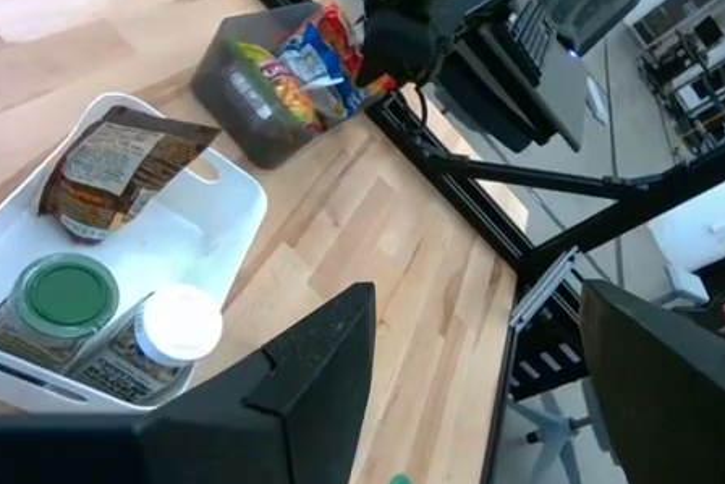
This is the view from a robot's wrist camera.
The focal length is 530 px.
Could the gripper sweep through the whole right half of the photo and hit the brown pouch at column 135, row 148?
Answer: No.
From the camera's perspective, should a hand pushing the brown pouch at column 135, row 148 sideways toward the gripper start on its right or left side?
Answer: Left.
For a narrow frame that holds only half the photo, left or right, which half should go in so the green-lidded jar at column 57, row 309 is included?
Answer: Left.
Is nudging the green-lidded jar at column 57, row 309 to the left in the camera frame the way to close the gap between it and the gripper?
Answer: No.
